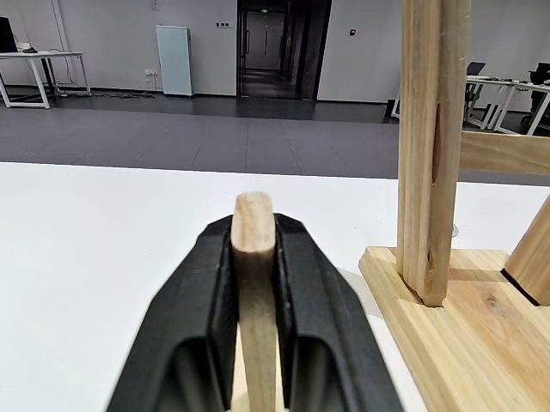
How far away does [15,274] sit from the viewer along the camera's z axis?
0.221 meters

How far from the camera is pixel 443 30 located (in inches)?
5.24

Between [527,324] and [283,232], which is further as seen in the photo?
[527,324]

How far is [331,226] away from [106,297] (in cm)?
23.4

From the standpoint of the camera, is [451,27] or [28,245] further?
[28,245]

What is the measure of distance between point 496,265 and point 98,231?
39.5 centimetres

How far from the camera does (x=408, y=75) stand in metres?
0.152

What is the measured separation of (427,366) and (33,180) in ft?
1.661

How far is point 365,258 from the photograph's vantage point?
0.241 m

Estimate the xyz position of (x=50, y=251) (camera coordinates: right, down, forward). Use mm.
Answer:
(-213, 32, 249)

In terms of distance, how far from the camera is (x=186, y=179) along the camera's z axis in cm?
40.2

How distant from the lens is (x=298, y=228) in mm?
79

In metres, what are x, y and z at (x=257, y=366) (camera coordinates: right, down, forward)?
(-0.005, 0.051, 0.090)

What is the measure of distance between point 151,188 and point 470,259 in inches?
15.18

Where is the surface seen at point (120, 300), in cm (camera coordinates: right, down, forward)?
(-11.9, 6.6, 20.5)

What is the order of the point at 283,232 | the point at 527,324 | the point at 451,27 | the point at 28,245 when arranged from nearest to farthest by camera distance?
the point at 283,232, the point at 451,27, the point at 527,324, the point at 28,245

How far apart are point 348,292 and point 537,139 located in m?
0.193

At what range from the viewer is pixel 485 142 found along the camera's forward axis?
0.536 feet

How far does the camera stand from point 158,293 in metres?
0.061

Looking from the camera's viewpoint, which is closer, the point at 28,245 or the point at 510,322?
the point at 510,322

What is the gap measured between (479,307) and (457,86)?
15.8 centimetres

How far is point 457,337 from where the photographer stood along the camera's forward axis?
6.74 inches

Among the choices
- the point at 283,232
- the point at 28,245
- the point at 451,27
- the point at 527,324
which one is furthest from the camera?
the point at 28,245
